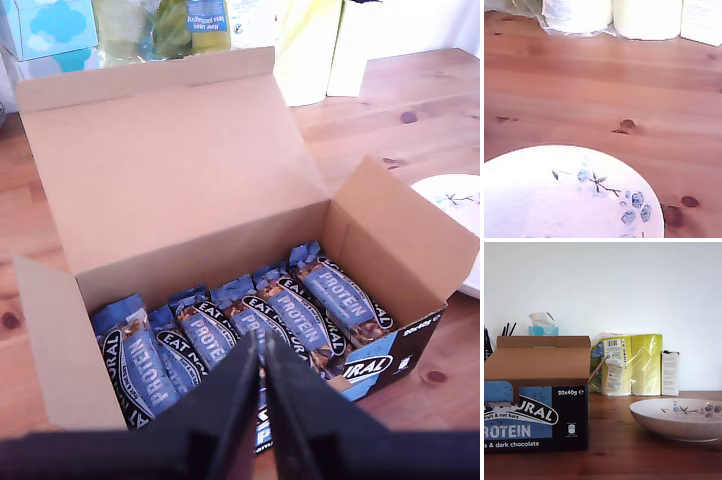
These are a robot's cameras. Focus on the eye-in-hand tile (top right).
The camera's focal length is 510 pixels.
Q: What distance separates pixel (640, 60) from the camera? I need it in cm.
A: The camera is 68.5 centimetres from pixel (640, 60).
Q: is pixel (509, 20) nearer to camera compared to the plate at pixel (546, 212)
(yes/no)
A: No
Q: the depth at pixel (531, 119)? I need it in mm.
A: I'd say 595 millimetres.
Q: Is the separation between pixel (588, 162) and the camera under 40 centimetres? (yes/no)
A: No
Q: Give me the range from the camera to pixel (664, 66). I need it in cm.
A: It's 67.2 centimetres away.
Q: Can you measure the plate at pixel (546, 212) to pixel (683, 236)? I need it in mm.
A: Estimated: 122 millimetres.
